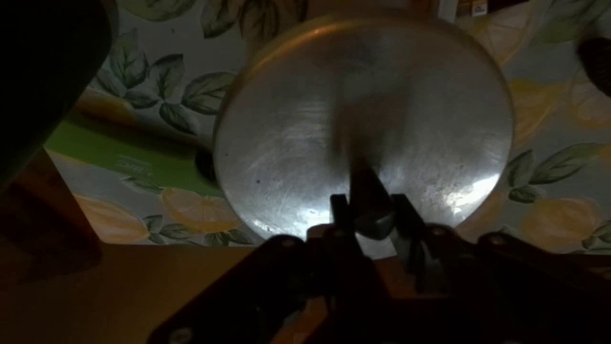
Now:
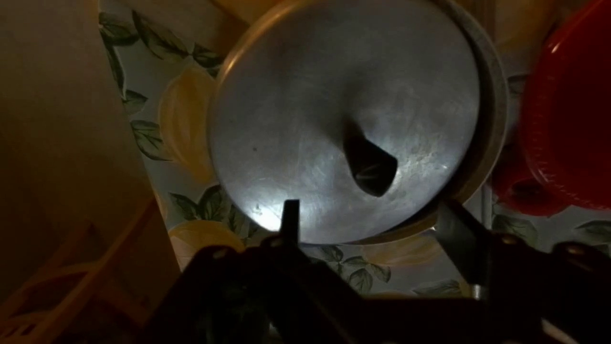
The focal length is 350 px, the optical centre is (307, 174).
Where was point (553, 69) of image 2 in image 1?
out of view
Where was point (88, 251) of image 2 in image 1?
out of view
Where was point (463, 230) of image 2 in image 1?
on the gripper
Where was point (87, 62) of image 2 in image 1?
out of view
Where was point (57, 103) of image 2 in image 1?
out of view
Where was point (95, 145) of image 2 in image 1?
out of view
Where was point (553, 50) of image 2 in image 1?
out of view
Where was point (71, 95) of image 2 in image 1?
out of view
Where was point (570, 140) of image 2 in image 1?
out of view
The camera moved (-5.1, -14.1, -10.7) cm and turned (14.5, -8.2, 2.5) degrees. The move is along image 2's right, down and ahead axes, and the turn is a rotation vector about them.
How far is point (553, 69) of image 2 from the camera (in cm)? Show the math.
Match in image 1: out of view, so can't triangulate
Depth by eye ≈ 18.5 cm
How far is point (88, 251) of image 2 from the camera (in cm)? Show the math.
Match in image 1: out of view, so can't triangulate
Depth by eye ≈ 127.2 cm
